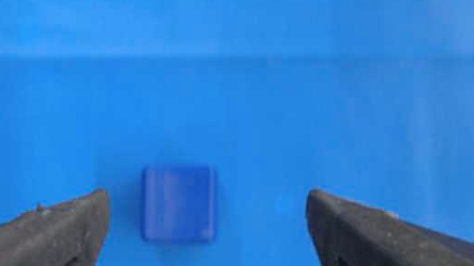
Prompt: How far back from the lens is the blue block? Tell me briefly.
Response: The camera is 11.6 in from the blue block.

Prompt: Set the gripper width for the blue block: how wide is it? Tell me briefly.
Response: That'd be about 1.5 in.

